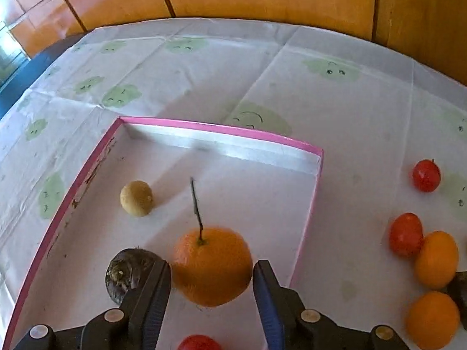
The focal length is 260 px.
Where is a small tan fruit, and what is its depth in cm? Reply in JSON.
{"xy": [136, 194], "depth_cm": 18.5}
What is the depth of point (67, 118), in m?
0.319
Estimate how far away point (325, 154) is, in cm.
19.2
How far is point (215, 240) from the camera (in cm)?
10.9
